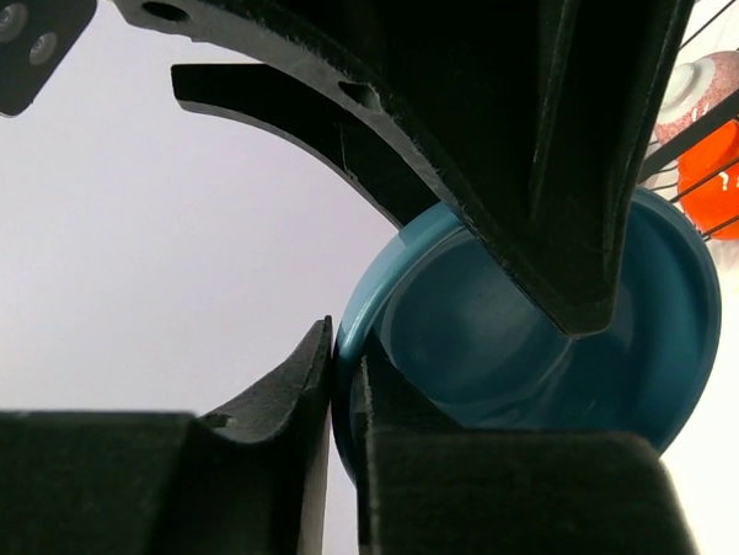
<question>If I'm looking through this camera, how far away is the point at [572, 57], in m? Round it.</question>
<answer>0.10 metres</answer>
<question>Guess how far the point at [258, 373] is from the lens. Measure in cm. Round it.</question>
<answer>66 centimetres</answer>
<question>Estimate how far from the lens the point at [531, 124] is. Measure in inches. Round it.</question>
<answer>4 inches</answer>
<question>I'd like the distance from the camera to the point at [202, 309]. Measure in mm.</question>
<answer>639 millimetres</answer>
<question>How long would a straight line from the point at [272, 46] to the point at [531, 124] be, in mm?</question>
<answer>51 millimetres</answer>
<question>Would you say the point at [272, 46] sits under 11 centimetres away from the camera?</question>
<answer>Yes</answer>
